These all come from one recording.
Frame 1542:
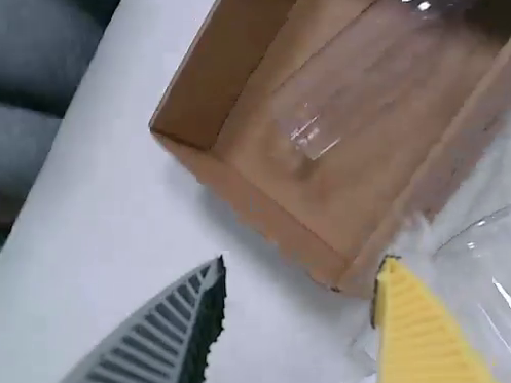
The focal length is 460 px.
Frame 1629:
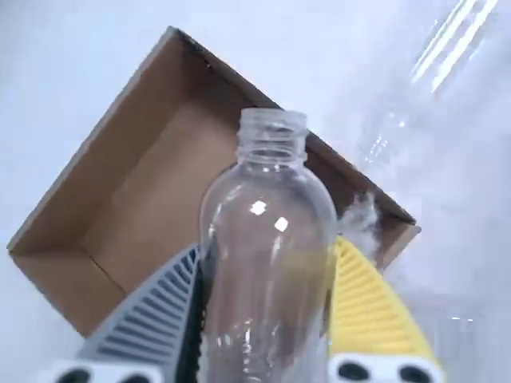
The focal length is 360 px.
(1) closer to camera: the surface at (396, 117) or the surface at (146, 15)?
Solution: surface at (396, 117)
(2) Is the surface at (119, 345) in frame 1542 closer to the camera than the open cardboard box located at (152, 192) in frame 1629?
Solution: yes
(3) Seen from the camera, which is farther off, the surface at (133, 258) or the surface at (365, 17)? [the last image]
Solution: surface at (133, 258)
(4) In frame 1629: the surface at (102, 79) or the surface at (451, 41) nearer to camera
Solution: surface at (451, 41)
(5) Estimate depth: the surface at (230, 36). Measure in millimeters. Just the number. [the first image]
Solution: 294
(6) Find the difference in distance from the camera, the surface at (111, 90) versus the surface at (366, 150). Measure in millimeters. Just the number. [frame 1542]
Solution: 155
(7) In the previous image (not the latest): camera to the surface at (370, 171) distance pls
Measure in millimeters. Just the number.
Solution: 262
